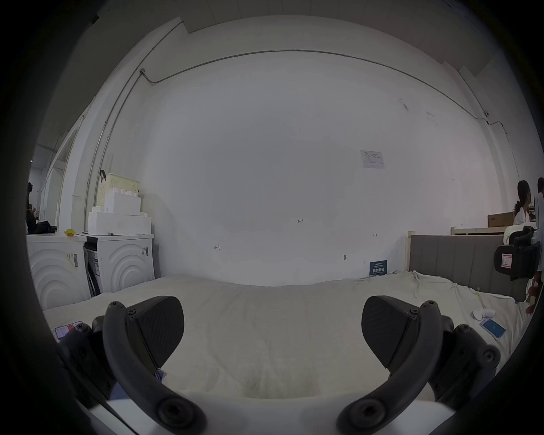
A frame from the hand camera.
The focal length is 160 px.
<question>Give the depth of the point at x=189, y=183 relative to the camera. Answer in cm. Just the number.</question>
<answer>126.8</answer>
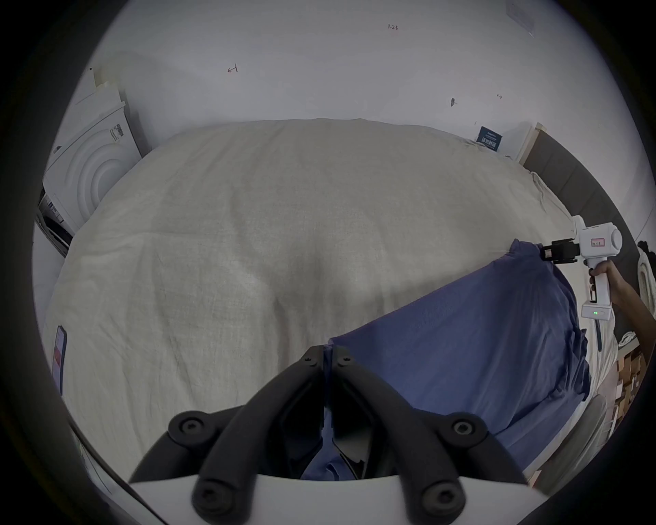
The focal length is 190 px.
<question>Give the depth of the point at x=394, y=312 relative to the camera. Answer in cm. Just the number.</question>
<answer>20.0</answer>
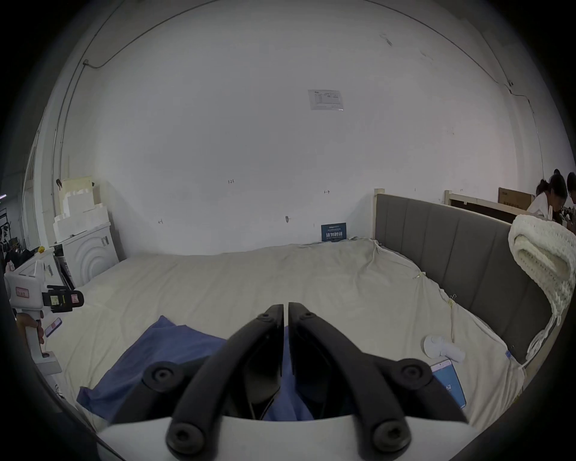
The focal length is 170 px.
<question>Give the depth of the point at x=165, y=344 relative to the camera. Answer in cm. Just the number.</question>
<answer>35.4</answer>
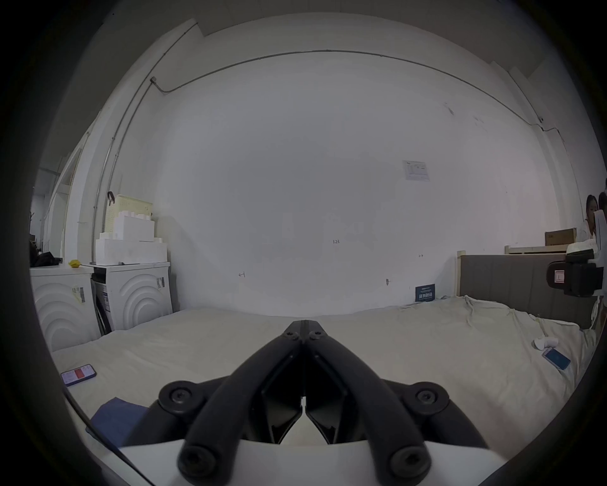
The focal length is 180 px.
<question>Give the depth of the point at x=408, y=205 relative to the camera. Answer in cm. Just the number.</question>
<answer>112.0</answer>
